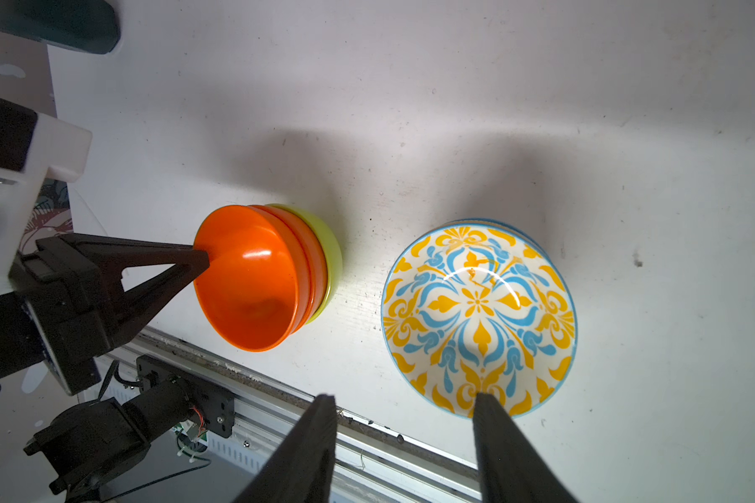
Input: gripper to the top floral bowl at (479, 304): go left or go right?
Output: Right
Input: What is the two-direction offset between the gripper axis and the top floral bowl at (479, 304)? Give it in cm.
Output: 5.8 centimeters to the right, 4.6 centimeters down
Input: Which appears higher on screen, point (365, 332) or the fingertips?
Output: Point (365, 332)
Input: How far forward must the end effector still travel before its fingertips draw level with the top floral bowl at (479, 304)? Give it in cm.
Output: 11.6 centimeters
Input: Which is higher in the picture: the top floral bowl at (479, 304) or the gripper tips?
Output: The top floral bowl at (479, 304)
